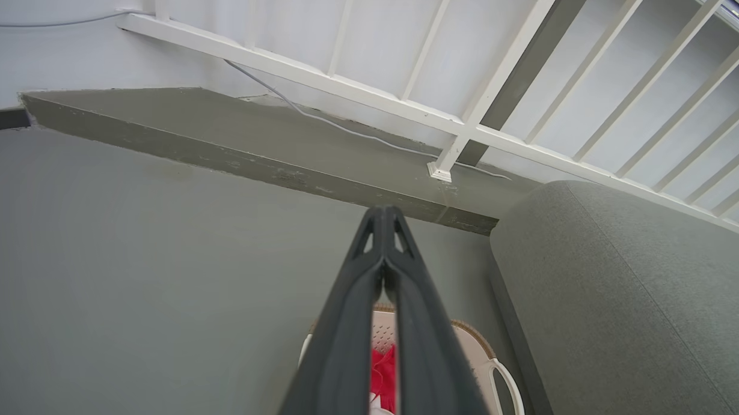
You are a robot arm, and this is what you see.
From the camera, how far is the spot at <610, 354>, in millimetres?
383 millimetres
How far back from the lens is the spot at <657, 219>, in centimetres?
50.1 centimetres
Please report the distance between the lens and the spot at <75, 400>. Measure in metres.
0.351 metres
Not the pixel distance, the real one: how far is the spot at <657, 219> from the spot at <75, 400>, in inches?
36.4 inches
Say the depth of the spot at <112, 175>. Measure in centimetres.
59.6 centimetres
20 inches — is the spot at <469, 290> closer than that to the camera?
nope
